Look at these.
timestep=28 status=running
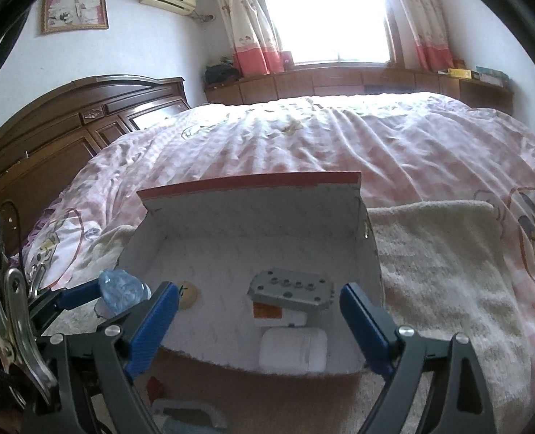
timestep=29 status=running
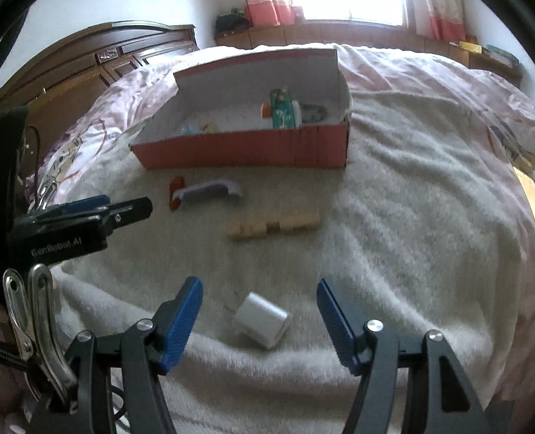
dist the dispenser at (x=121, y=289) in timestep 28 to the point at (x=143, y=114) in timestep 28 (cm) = 149
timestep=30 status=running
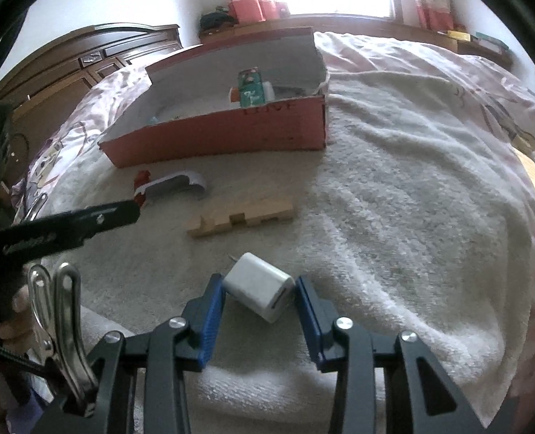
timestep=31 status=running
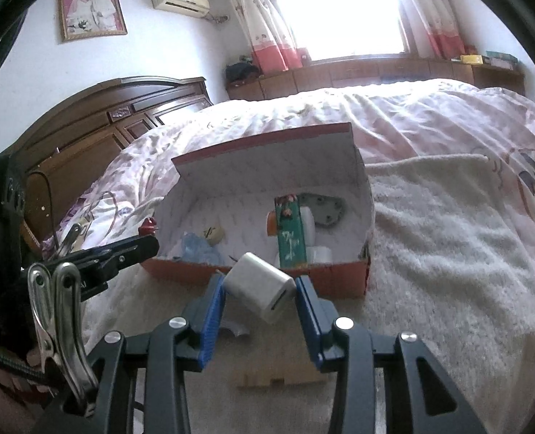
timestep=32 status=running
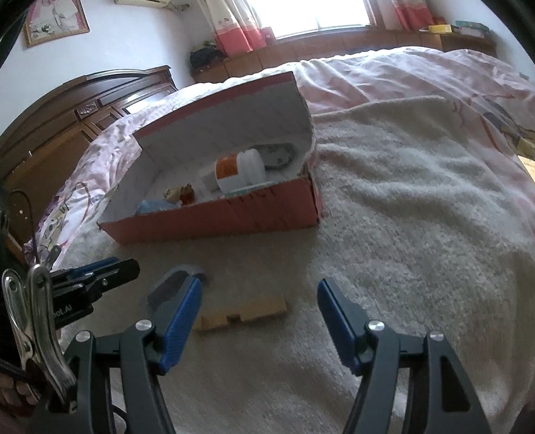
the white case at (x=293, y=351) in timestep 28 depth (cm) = 15
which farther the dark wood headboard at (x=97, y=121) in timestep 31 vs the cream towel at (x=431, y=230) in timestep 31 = dark wood headboard
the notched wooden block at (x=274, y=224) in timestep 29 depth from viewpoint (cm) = 18
